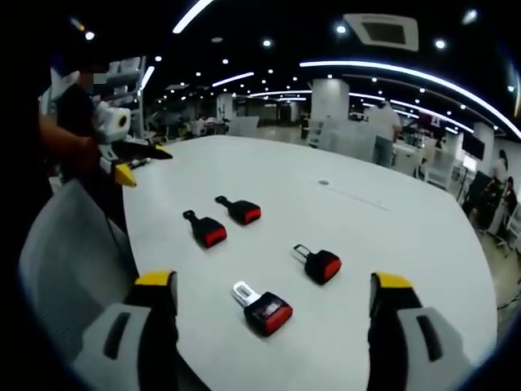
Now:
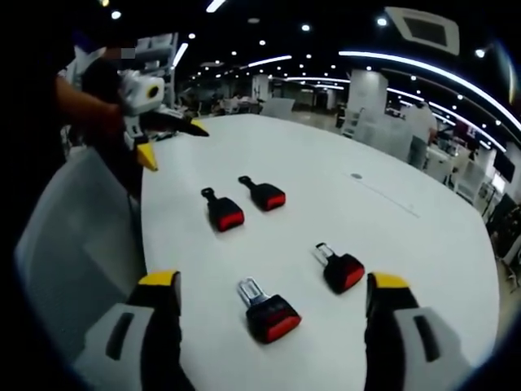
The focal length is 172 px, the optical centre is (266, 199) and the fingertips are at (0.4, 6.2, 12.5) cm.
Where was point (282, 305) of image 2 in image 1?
[274, 300]
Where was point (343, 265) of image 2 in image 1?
[319, 259]
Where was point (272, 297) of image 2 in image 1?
[263, 295]
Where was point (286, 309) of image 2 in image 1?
[279, 302]
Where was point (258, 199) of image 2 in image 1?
[236, 215]
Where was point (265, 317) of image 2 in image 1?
[261, 313]
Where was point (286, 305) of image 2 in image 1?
[278, 299]
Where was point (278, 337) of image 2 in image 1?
[275, 329]
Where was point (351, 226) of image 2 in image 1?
[323, 227]
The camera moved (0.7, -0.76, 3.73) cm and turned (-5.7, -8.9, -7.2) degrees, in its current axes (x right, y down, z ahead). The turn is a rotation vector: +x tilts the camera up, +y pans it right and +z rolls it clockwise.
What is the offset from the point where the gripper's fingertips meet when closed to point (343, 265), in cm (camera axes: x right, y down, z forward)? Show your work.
Same point in image 1: (319, 259)
Lens distortion: too large to triangulate
Depth ≈ 20.8 cm
Right of the camera ≈ 10.6 cm
Down from the camera ≈ 9.0 cm
Offset = (right, down, depth) - fingertips = (10.6, 9.0, 20.8) - (0.4, 6.2, 12.5) = (10.2, 2.8, 8.3) cm
Would the fingertips close on that exact spot? no
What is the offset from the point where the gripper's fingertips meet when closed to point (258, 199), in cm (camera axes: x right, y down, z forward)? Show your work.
Same point in image 1: (236, 215)
Lens distortion: small
Corrected for the turn = (236, 215) rotated by (5.7, 8.9, 7.2) degrees = (262, 196)
Disparity in x = 262 - 258 = 4 px, too small to triangulate
Depth ≈ 35.7 cm
Right of the camera = (x - centre x) · depth / focal length = (258 - 266) · 35.7 / 172 = -1.7 cm
Down from the camera = (y - centre y) · depth / focal length = (199 - 199) · 35.7 / 172 = 0.0 cm
Offset = (right, down, depth) - fingertips = (-1.7, 0.0, 35.7) - (0.4, 6.2, 12.5) = (-2.1, -6.2, 23.2) cm
Would the fingertips close on that exact spot? no
